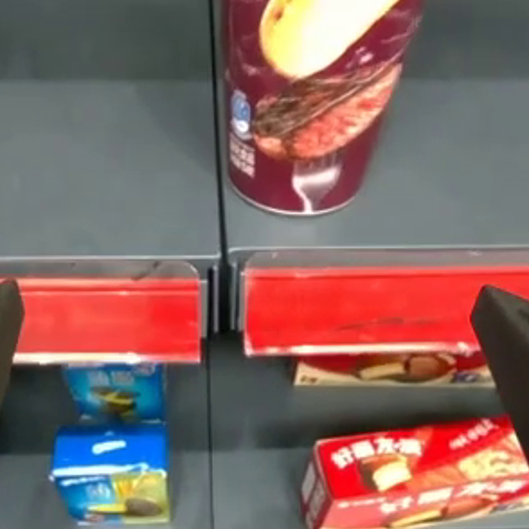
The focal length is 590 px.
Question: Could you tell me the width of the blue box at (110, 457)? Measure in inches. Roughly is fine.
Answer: 4 in

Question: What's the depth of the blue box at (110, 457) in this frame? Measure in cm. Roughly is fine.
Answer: 50 cm

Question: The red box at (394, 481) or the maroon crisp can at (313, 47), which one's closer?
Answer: the maroon crisp can

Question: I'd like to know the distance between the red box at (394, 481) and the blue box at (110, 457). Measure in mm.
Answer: 245 mm

